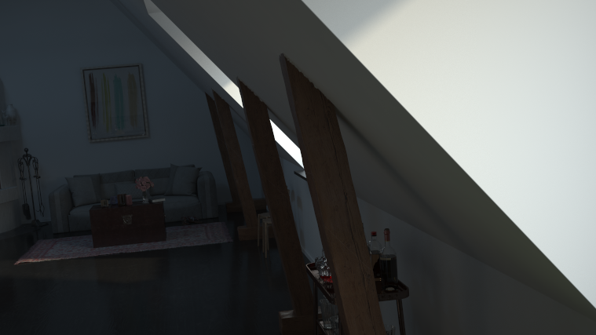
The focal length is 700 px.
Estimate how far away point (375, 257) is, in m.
3.627
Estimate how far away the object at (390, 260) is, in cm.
347.1
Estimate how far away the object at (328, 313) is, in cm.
390.5
